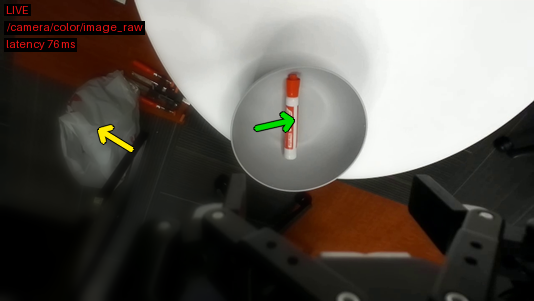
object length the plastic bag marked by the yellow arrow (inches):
13.5
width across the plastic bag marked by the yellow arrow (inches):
9.2
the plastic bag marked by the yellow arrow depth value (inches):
36.5
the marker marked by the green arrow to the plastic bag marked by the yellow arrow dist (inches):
29.4
